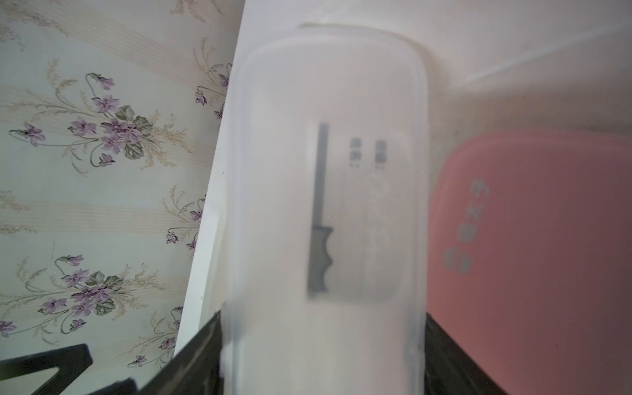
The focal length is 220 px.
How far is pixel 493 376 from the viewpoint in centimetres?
9.8

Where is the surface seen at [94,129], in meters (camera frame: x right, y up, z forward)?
(-0.303, 0.086, 0.303)

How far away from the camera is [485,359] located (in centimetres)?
10.1

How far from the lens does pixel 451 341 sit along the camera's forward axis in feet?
0.247

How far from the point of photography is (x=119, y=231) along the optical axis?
0.345 metres

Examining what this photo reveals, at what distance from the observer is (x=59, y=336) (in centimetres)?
32.5

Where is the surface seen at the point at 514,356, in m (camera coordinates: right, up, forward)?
(0.085, -0.064, 0.095)

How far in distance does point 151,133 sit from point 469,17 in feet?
1.341

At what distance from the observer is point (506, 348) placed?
97 millimetres

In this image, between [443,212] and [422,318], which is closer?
[422,318]

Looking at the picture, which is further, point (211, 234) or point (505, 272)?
point (211, 234)

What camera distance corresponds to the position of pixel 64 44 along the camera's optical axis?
269 mm

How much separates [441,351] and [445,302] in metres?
0.040

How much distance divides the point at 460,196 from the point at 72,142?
440 millimetres

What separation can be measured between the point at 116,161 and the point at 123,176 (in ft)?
0.073

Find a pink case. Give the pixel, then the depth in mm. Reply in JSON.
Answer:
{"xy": [530, 239], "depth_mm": 95}

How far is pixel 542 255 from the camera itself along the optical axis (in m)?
0.092

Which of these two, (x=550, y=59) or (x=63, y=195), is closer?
(x=550, y=59)

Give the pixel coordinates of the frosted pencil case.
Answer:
[324, 205]
